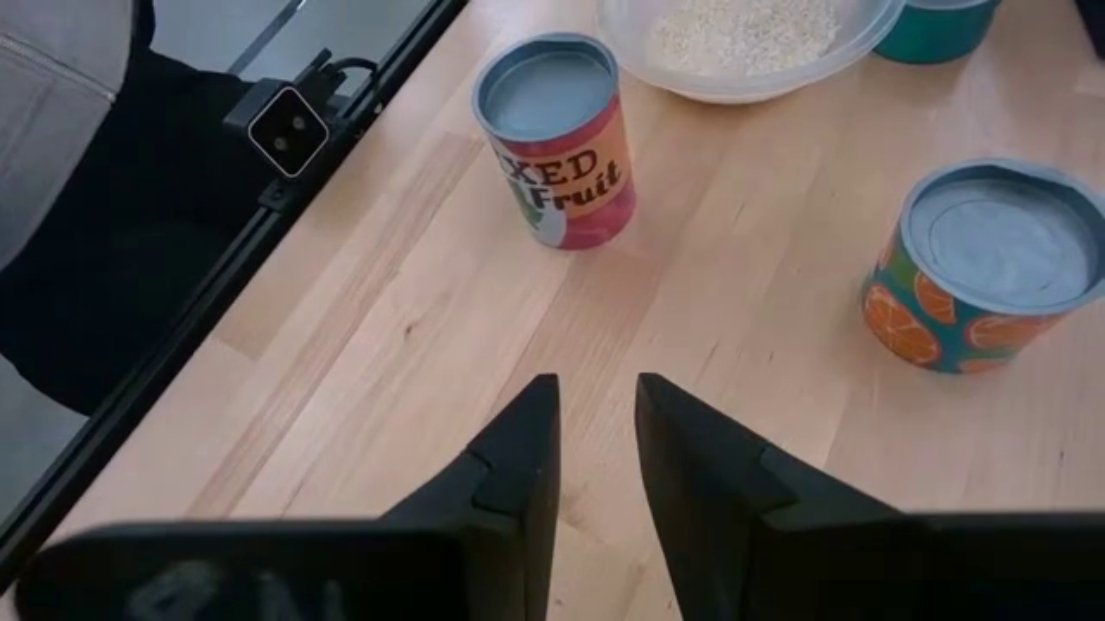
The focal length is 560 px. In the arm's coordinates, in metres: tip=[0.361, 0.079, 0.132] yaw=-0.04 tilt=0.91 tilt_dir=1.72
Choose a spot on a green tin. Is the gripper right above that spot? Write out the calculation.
Green tin: pixel (941, 26)
Spot straight below the gripper: (656, 522)
Offset right in the image ≈ 0.165 m
Offset up in the image ≈ 0.226 m
Image right, in the arm's axes = (cos(yaw), sin(yaw)) = (cos(-0.04), sin(-0.04)) = (0.999, -0.040)
Image up, in the arm's axes = (-sin(yaw), cos(yaw)) = (0.040, 0.999)
Move = offset right * image right + offset up * image up = 0.165 * (0.999, -0.040) + 0.226 * (0.040, 0.999) = (0.174, 0.219) m
Target = tip + move = (0.361, 0.079) + (0.174, 0.219) = (0.535, 0.298) m
Distance to move = sqrt(0.174^2 + 0.219^2) = 0.280 m
Lined up (within 0.02 m)? 0.280 >= 0.02, so no
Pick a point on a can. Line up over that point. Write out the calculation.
Can: pixel (546, 102)
Spot straight below the gripper: (656, 522)
Offset right in the image ≈ -0.027 m
Offset up in the image ≈ 0.159 m
Image right, in the arm's axes = (cos(yaw), sin(yaw)) = (cos(-0.04), sin(-0.04)) = (0.999, -0.040)
Image up, in the arm's axes = (-sin(yaw), cos(yaw)) = (0.040, 0.999)
Move = offset right * image right + offset up * image up = -0.027 * (0.999, -0.040) + 0.159 * (0.040, 0.999) = (-0.021, 0.160) m
Target = tip + move = (0.361, 0.079) + (-0.021, 0.160) = (0.340, 0.239) m
Distance to move = sqrt((-0.021)^2 + 0.160^2) = 0.161 m
Lined up before the move (within 0.02 m)? 0.161 >= 0.02, so no
